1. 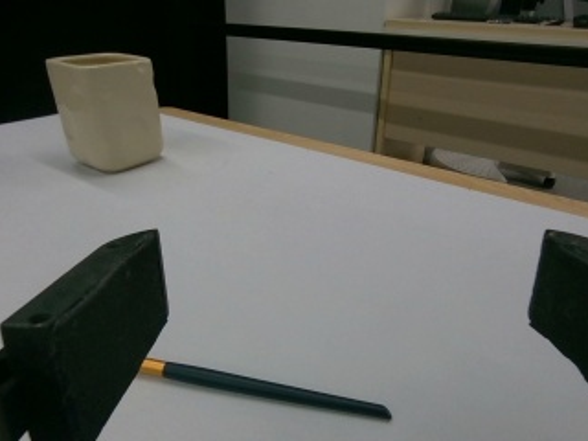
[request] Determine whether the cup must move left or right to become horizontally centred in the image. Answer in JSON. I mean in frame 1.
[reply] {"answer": "right"}
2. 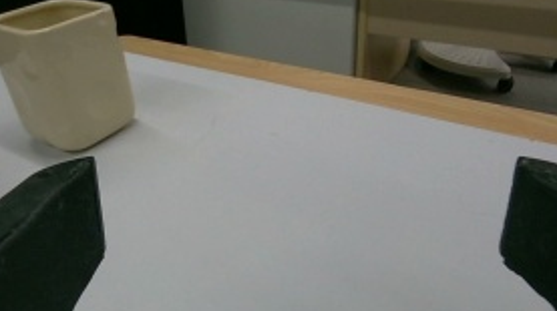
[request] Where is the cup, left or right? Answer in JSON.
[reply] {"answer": "left"}
